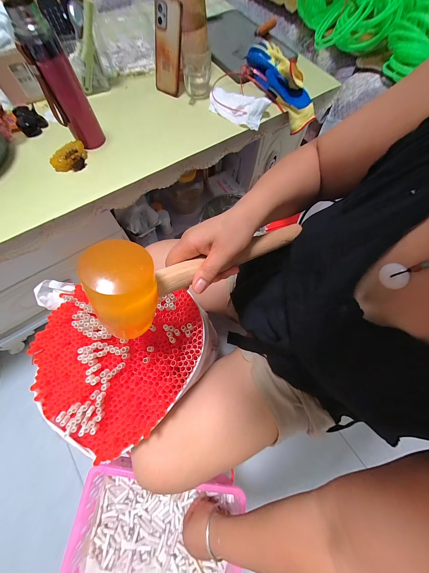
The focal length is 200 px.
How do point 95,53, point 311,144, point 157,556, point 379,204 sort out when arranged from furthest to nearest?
point 95,53 → point 157,556 → point 311,144 → point 379,204

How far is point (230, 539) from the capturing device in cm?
33.6

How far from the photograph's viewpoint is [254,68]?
0.598 metres

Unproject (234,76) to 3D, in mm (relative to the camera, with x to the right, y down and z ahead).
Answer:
(61, -650, 604)

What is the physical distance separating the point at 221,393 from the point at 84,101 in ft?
2.192

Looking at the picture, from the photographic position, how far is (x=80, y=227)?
493 millimetres

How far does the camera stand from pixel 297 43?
102.1cm

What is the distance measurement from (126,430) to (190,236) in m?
0.286

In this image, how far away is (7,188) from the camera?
1.475 ft

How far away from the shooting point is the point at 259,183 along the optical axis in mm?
299

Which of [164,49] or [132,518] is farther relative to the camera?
[164,49]

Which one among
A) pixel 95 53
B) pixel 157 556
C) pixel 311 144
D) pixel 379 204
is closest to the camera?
pixel 379 204

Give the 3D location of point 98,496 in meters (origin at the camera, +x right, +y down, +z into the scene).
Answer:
(-0.254, 0.454, 0.454)

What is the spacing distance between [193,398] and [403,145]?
0.432 metres

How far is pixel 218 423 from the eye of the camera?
0.343 metres

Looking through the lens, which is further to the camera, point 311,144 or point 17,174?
point 17,174

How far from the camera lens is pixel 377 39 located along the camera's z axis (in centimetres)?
82.5

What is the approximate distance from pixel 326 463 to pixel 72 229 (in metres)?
1.072

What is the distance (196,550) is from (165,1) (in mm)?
1141

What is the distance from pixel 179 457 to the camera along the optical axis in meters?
0.317

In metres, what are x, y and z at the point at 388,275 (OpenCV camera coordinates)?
(0.169, -0.012, 0.199)

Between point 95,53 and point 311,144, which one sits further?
point 95,53

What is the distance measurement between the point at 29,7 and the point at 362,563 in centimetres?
86.6
